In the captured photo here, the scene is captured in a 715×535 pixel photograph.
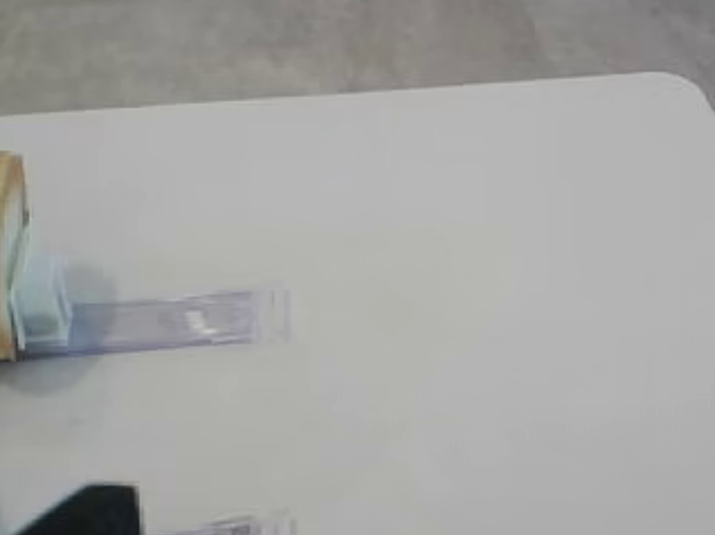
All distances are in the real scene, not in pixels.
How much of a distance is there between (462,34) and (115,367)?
1.916m

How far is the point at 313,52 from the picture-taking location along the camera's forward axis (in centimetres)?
231.7

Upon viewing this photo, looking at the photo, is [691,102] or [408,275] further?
[691,102]

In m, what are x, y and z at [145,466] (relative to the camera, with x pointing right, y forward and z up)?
(-0.093, 0.494, -0.088)

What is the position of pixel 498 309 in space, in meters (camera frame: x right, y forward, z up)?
(0.072, 0.557, -0.021)

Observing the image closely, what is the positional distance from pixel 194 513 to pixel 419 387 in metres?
0.119

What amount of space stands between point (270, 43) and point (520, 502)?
1986 mm

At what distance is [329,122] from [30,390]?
0.852ft

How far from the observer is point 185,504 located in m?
0.475

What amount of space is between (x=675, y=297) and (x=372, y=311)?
157mm

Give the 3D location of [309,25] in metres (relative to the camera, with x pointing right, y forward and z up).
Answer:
(-0.100, 2.403, 0.515)

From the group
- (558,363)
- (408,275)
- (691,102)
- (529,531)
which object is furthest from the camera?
(691,102)

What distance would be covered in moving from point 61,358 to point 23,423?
4.2 centimetres

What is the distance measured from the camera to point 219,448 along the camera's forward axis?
499mm

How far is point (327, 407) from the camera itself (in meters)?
0.512

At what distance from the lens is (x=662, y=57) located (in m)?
2.260

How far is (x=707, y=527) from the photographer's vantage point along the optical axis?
1.461 feet

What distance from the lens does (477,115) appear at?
0.698m

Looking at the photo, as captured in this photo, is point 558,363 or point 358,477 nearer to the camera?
point 358,477

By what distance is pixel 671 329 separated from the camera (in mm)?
537

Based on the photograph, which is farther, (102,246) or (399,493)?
(102,246)

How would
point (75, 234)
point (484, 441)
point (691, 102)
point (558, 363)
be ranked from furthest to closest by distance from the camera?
point (691, 102) > point (75, 234) > point (558, 363) > point (484, 441)

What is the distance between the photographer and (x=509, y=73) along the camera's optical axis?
2222 millimetres
